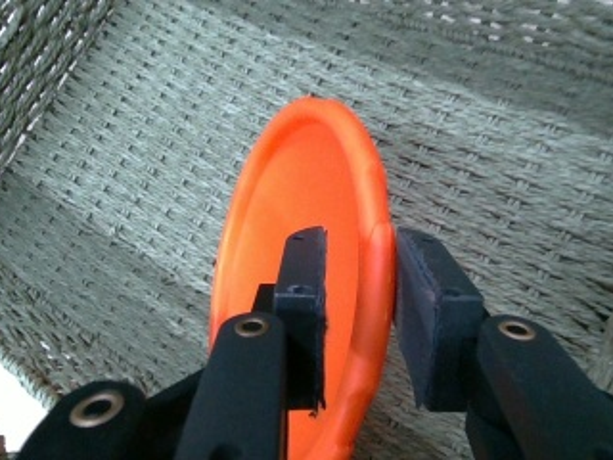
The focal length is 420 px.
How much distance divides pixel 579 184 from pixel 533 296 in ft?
0.188

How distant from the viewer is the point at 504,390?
0.058 metres

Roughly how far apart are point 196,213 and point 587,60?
221mm

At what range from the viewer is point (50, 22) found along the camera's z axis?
0.282 m

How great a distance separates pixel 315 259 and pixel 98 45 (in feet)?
1.011

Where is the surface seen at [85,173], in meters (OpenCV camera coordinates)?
(-0.150, -0.038, 0.285)

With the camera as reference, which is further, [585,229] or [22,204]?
[22,204]

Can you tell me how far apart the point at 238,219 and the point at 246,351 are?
0.518ft

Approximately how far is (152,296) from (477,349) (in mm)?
213

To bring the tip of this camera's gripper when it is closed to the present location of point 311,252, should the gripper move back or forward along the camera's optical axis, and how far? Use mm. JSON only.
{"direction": "back", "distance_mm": 20}

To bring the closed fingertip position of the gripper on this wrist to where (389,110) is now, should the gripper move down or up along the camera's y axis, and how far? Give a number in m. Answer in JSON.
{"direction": "up", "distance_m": 0.073}

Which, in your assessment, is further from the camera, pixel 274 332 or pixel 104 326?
pixel 104 326

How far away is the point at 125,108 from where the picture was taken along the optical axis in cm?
28.9

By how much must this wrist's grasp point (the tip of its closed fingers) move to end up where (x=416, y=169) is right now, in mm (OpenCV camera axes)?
(46, -38, 105)

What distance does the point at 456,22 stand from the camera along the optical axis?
22.0cm

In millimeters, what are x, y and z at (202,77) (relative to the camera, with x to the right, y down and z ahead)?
(-69, -101, 277)

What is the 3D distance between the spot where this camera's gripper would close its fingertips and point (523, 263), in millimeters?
120

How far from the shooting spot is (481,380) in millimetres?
67

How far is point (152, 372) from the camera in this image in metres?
0.232

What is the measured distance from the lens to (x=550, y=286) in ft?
0.607

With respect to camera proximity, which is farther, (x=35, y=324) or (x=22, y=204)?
(x=22, y=204)

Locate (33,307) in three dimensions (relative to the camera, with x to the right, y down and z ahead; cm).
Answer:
(-15.9, 4.5, 24.6)

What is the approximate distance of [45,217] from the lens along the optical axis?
286 millimetres

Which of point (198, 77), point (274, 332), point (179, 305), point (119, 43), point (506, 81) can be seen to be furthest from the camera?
point (119, 43)

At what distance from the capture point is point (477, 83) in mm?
218

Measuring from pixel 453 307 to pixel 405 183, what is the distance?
0.153m

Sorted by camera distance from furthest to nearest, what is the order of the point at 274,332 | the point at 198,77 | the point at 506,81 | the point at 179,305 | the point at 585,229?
the point at 198,77 → the point at 179,305 → the point at 506,81 → the point at 585,229 → the point at 274,332
